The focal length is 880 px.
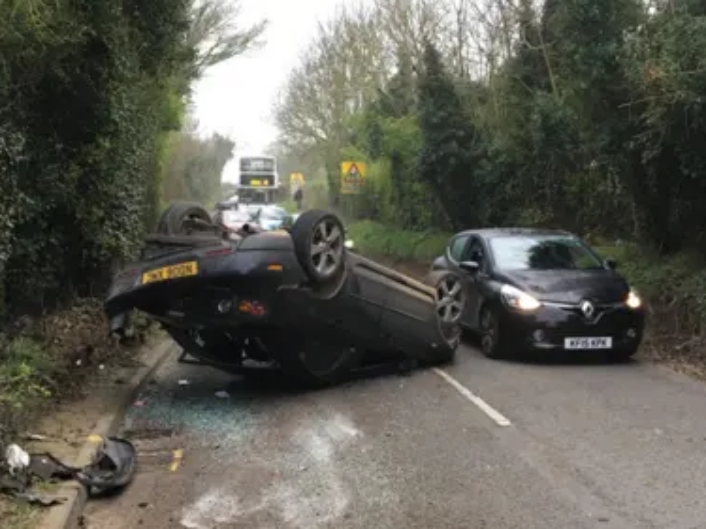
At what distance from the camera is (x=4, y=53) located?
7919mm

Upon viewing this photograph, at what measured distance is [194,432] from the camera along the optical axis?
797 centimetres

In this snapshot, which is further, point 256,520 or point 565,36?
point 565,36

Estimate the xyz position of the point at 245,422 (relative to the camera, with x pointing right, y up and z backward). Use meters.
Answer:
(-1.01, -1.49, -8.23)

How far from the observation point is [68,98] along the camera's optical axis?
9794 mm

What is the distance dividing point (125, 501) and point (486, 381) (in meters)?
4.96

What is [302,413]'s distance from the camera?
28.0 feet

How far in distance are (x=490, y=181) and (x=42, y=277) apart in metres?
15.4

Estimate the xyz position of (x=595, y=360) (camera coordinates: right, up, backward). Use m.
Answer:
(3.15, -1.25, -11.36)

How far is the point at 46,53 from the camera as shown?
337 inches

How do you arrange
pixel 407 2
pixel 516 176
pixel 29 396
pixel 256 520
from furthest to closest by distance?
pixel 407 2
pixel 516 176
pixel 29 396
pixel 256 520

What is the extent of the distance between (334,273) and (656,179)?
698cm

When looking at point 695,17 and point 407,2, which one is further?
point 407,2

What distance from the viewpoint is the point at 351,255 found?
9.37 meters

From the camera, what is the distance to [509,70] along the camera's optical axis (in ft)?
69.1

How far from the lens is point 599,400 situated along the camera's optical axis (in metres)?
8.87

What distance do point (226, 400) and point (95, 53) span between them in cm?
402

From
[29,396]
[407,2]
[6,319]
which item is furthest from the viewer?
[407,2]

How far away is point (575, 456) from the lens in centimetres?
677

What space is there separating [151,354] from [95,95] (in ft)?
13.0

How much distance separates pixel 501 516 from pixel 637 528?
2.64 feet

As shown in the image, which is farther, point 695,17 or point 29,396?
point 695,17

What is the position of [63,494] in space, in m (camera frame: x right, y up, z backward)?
(-1.90, -1.51, -5.75)
